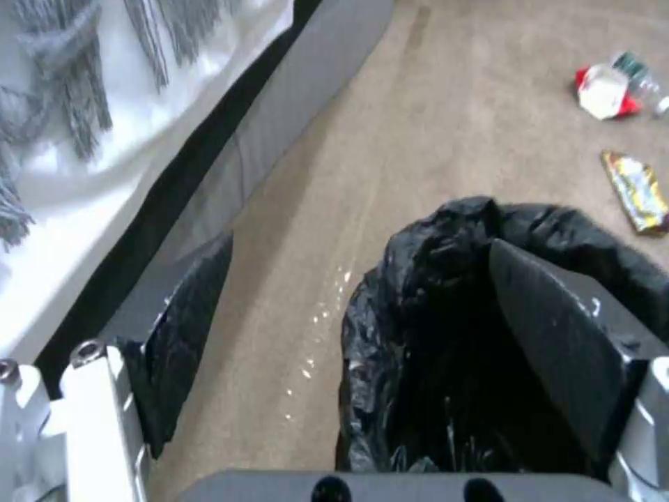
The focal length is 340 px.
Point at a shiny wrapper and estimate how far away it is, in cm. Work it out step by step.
Location: (633, 178)
Edge pixels: (621, 153), (659, 232)
Apparent span = √((659 − 621)² + (232 − 153)²) = 88 px
Physical span ≈ 17.4 cm
Depth = focal length × physical span / apparent span = 340 × 17.4 / 88 = 67.2 cm
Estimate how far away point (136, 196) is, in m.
0.30
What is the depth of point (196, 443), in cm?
45.8
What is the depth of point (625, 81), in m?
0.80
